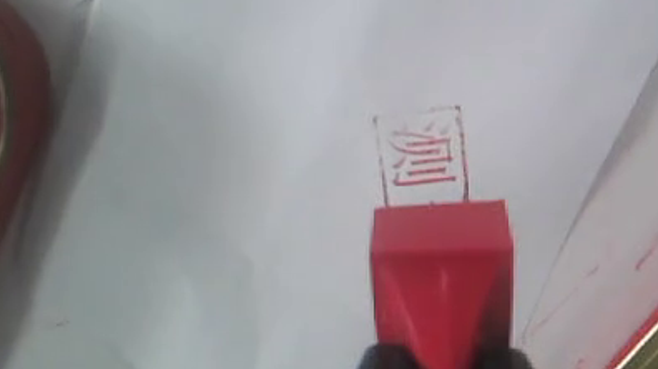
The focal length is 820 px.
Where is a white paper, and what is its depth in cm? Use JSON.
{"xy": [299, 17], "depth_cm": 18.0}
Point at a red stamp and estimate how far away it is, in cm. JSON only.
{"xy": [421, 145], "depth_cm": 18.8}
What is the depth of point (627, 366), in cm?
20.0
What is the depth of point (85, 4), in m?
0.178
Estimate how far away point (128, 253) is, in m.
0.192
